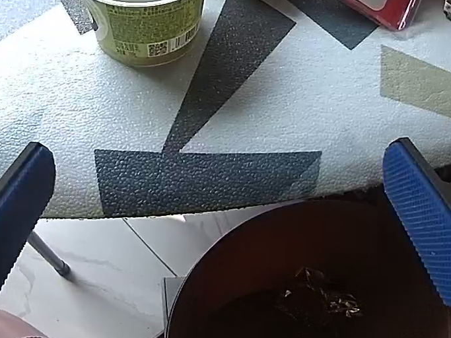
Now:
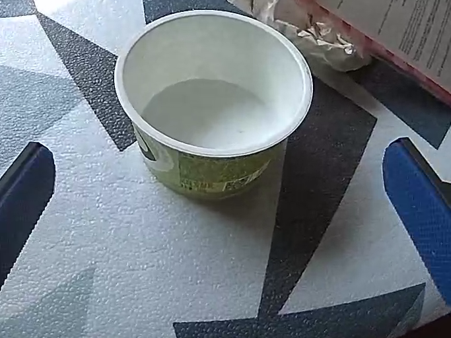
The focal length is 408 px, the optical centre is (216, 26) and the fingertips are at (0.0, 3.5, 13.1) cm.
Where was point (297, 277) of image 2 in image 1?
[200, 126]
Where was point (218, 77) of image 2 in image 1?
out of view
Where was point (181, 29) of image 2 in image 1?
out of view
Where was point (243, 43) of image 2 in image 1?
out of view
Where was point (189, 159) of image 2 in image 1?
[114, 14]
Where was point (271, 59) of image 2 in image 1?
out of view
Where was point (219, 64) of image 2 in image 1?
out of view
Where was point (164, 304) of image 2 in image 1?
[90, 135]
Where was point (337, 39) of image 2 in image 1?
out of view
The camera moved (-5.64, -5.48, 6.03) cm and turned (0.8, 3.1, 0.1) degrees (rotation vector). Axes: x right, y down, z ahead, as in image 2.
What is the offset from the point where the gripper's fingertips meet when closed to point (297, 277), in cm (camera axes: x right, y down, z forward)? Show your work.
Same point in image 1: (200, 126)
Lens distortion: too large to triangulate
Depth ≈ 15.4 cm
Right of the camera ≈ 3.6 cm
Down from the camera ≈ 11.2 cm
From the fingertips = (right, down, depth) - fingertips = (3.6, 11.2, 15.4) - (0.0, 3.5, 13.1) = (3.6, 7.7, 2.3) cm
Between the fingers? no
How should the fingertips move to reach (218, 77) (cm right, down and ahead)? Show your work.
Same point in image 1: out of view, so can't triangulate
Depth ≈ 23.5 cm
Right of the camera = (x - centre x) × depth / focal length = (218 - 216) × 23.5 / 408 = 0.1 cm
Down from the camera = (y - centre y) × depth / focal length = (77 - 26) × 23.5 / 408 = 2.9 cm
From the fingertips = (right, down, depth) - fingertips = (0.1, 2.9, 23.5) - (0.0, 3.5, 13.1) = (0.1, -0.6, 10.4) cm
Between the fingers? no
